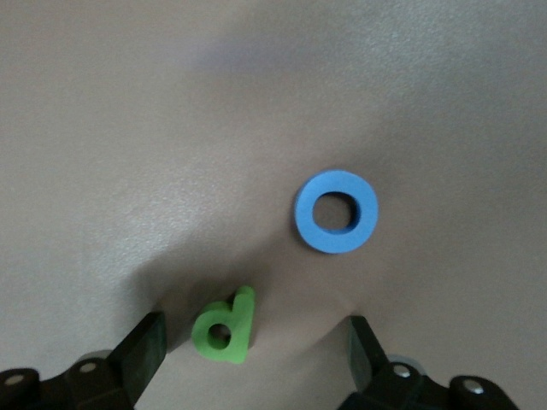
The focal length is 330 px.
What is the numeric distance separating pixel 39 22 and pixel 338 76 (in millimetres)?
115

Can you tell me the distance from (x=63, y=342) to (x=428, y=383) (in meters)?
0.149

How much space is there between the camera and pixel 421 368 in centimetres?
14.2

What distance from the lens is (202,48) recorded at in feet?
0.411

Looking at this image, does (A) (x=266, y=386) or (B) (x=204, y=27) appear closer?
(B) (x=204, y=27)

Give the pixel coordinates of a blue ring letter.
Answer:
[336, 212]

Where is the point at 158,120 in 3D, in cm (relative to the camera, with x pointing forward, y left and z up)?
(13.0, 4.6, 3.5)

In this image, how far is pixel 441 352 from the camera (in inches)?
5.71

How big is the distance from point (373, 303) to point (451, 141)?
0.241ft

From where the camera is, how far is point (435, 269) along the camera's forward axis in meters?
0.139

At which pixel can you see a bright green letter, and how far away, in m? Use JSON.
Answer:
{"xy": [226, 325], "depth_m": 0.144}

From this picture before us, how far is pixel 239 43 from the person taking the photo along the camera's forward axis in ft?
0.409

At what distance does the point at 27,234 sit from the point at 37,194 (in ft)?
0.059

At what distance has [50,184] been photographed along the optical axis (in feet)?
0.441

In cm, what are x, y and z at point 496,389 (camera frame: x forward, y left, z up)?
(9.6, -6.4, -5.3)

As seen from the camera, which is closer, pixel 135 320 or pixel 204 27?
pixel 204 27

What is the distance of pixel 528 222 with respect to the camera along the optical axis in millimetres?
135

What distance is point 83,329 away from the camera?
5.71 inches
